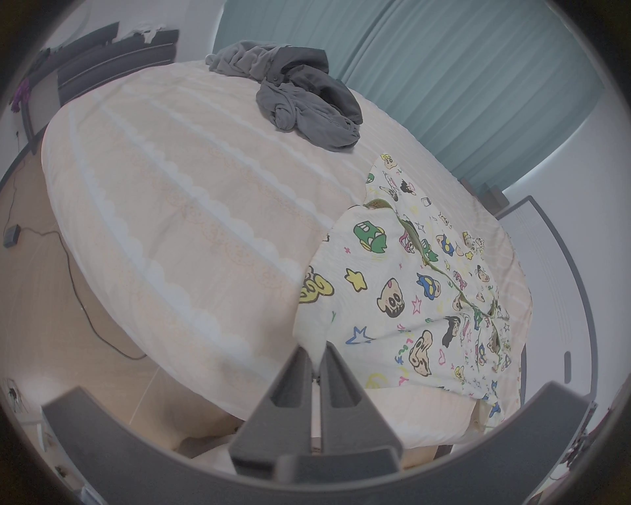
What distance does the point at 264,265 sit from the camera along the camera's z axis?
5.53 inches

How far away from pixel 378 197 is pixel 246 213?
196mm

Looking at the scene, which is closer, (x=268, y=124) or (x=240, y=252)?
(x=240, y=252)

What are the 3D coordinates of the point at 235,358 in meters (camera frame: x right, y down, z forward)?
(-0.058, 0.077, 0.105)

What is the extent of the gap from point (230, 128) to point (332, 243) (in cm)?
23.2

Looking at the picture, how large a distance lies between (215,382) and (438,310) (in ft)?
0.894

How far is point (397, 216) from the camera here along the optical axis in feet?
0.763

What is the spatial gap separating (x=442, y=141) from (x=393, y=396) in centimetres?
174.0

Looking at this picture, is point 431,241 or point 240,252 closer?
point 240,252

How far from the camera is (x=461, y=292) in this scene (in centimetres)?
25.4

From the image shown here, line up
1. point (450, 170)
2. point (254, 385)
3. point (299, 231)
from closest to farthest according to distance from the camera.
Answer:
point (254, 385)
point (299, 231)
point (450, 170)

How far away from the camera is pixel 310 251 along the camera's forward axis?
16.6 centimetres

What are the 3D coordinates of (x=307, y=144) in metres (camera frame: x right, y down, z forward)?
(-0.013, -0.184, 0.259)

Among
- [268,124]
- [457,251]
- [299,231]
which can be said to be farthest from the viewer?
[457,251]

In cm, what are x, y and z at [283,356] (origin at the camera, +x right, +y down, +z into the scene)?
(-2.4, 8.0, 11.8)

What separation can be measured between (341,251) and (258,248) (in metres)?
0.078

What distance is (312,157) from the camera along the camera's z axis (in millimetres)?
245

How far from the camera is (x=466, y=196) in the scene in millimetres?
829

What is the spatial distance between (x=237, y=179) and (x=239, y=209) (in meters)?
0.042

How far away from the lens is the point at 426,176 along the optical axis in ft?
1.682

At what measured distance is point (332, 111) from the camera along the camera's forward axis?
0.252 m

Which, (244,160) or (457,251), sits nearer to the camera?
(244,160)

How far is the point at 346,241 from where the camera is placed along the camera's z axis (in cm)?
17.2
